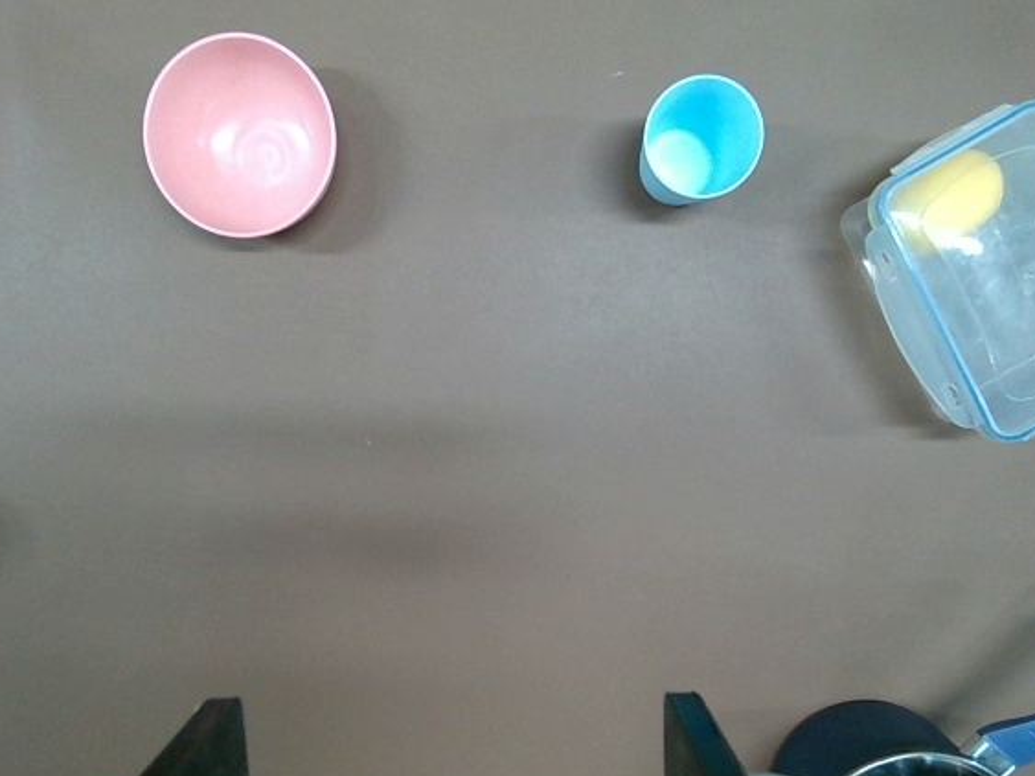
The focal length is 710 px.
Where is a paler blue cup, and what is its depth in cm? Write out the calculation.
Position in the image: (706, 129)
Edge pixels: (702, 76), (702, 199)
Apparent size = 199 - 76 = 123 px
Actual size ~ 8.8 cm
Distance = focal length * actual size / apparent size = 710 * 8.8 / 123 = 50.8 cm
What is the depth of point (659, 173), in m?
0.475
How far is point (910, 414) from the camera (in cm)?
55.3
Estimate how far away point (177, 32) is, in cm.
52.4
